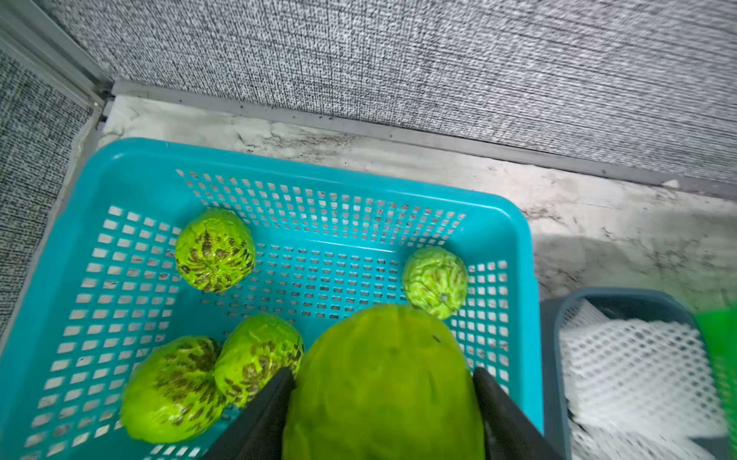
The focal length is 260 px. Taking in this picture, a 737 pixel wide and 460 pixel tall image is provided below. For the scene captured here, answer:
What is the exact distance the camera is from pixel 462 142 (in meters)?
0.352

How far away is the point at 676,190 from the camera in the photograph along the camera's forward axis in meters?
0.385

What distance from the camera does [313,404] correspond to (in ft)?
0.232

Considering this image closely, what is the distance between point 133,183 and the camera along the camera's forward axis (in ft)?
0.682

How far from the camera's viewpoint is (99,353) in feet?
0.648

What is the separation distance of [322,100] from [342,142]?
2.30 inches

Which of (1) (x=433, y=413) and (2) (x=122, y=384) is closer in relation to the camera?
(1) (x=433, y=413)

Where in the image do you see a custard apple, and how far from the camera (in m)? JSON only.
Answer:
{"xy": [383, 398], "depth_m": 0.067}

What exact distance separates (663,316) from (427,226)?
265 millimetres

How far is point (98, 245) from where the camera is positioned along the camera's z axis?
191 millimetres

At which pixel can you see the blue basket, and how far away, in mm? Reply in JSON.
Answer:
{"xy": [518, 246], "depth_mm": 213}

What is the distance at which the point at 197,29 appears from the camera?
0.269 meters

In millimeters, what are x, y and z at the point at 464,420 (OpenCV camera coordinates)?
(24, 48, 71)

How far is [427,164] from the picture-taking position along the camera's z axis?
0.332 meters

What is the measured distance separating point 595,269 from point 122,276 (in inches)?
19.92

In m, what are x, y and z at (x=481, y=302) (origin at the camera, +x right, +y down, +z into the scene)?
(0.099, 0.061, 0.244)

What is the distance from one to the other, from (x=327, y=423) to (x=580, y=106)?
0.401m

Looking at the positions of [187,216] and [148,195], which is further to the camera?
[187,216]

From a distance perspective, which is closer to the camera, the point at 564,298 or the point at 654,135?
the point at 564,298
